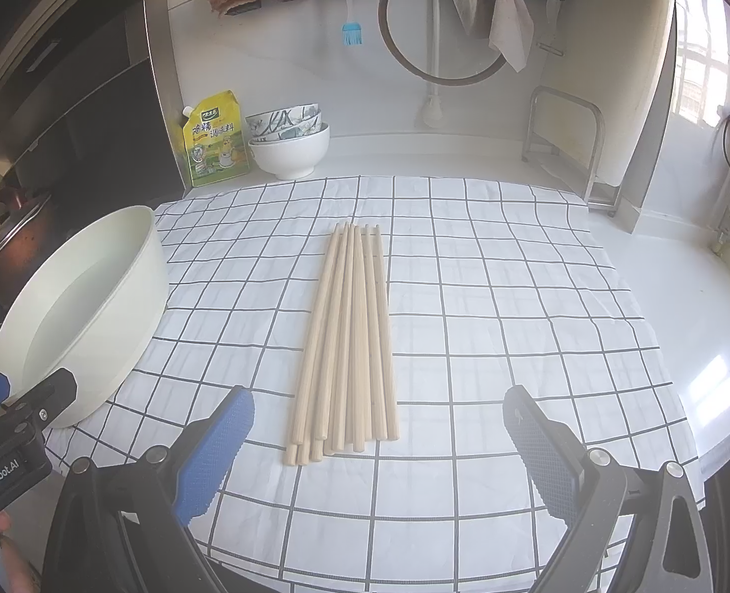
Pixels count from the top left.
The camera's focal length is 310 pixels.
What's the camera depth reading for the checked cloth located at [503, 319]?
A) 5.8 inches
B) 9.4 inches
B
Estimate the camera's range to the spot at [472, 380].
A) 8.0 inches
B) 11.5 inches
A
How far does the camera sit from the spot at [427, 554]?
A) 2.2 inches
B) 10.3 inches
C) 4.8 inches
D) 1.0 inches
C
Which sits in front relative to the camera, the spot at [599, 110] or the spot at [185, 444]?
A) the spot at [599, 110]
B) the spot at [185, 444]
B
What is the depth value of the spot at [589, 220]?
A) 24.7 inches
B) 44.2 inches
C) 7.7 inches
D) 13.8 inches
D
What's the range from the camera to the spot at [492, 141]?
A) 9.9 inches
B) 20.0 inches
B
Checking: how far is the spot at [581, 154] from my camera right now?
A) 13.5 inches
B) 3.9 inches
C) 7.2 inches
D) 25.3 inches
A
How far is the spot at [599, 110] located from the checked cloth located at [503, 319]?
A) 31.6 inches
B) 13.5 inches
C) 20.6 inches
B
